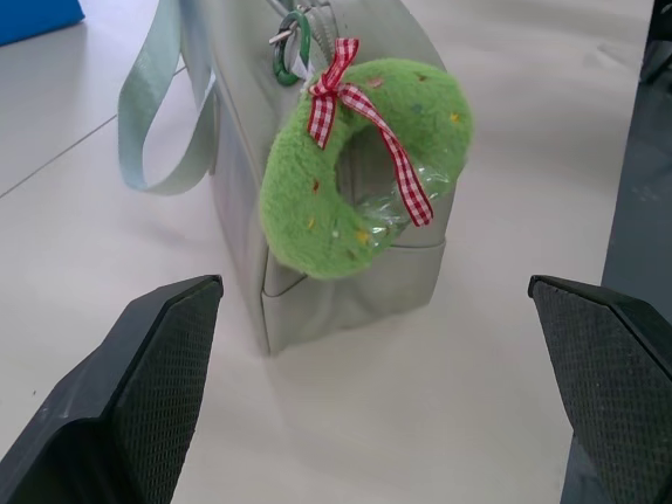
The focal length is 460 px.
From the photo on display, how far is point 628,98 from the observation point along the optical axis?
42.1 cm

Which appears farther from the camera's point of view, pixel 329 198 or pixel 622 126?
pixel 622 126

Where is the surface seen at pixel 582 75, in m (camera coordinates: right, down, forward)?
(0.240, -0.172, 0.445)

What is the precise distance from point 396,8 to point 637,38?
19.00 inches

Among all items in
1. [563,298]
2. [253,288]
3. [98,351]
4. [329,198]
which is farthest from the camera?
[253,288]

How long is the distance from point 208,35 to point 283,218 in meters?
0.096

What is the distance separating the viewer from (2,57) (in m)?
0.448

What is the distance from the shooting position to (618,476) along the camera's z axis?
70 mm

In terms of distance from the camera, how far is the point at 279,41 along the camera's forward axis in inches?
6.51

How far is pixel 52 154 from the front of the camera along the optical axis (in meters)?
0.345

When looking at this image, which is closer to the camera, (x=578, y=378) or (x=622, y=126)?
(x=578, y=378)

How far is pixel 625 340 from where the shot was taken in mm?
71

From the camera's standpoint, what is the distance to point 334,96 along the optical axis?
0.446 feet

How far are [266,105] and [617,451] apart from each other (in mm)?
143

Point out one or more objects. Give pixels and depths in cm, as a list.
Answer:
- red checked ribbon [365, 111]: 13.6 cm

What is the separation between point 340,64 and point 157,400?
0.105 metres

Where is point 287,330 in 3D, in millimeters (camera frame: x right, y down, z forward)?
(-23, 38, 220)

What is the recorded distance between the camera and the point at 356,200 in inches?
6.28
